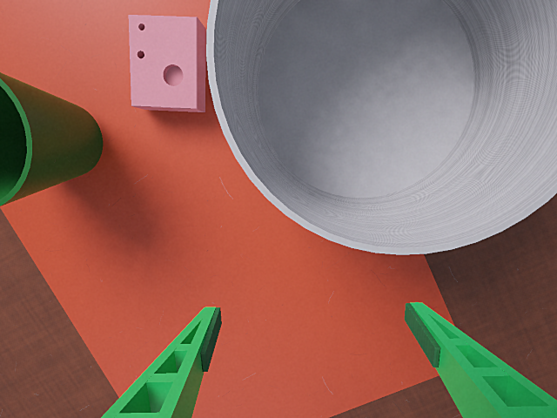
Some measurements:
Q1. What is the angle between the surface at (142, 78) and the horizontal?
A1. Approx. 0°

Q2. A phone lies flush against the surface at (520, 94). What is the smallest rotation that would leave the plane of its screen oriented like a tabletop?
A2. Approx. 86°

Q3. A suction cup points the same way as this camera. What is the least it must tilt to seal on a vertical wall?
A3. Approx. 79°

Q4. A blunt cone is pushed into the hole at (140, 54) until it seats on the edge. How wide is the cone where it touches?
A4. Approx. 5 mm

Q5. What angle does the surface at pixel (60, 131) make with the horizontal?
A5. Approx. 82°

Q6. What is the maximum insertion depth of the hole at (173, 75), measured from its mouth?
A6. Approx. 6 mm

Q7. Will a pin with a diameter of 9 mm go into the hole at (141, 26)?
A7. No

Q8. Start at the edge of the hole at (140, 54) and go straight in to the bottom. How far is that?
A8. Approx. 9 mm

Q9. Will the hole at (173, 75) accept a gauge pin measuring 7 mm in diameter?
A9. Yes

